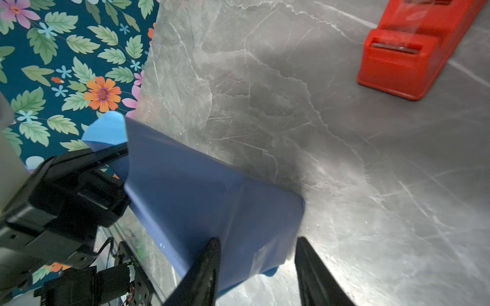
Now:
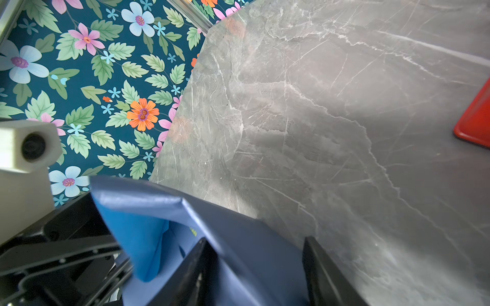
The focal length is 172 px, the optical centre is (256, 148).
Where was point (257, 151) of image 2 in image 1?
[227, 115]
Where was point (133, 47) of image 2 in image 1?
[76, 17]
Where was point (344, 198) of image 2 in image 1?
[293, 138]
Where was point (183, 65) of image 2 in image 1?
[139, 36]
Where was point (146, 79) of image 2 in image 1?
[99, 55]
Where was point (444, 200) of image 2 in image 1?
[351, 127]
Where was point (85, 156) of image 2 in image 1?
[45, 144]
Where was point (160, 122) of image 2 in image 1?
[124, 101]
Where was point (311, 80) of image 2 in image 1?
[266, 48]
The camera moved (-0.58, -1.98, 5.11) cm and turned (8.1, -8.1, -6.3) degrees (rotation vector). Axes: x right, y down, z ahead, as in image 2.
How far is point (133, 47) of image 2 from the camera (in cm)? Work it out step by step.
Match in image 1: (76, 17)
Lens distortion: small, but non-square pixels can throw off triangulation
Depth by eye ≈ 54.7 cm
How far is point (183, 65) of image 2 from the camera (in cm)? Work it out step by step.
Match in image 1: (139, 36)
Lens distortion: small, but non-square pixels can throw off triangulation
Depth by eye ≈ 65.5 cm
